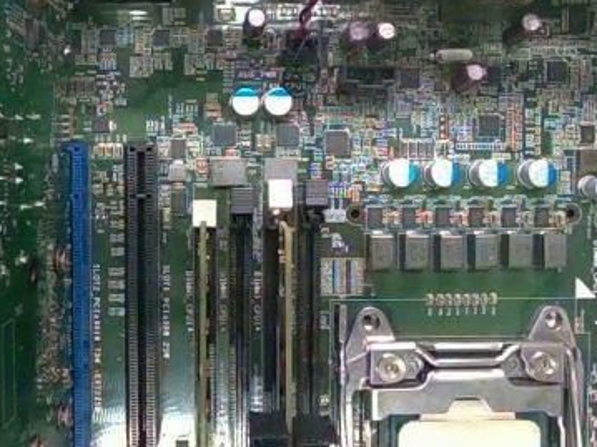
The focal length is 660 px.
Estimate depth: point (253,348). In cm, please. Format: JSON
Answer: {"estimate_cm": 19.7}
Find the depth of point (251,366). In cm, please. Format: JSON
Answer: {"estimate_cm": 19.7}
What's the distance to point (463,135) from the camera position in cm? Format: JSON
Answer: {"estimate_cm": 20.1}
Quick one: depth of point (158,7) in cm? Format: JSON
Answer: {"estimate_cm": 18.9}
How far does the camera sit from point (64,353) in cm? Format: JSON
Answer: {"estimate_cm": 17.3}
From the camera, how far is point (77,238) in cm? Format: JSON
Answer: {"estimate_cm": 18.2}
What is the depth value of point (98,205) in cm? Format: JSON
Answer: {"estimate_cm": 19.1}
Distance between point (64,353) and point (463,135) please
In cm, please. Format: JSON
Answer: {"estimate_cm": 13.1}
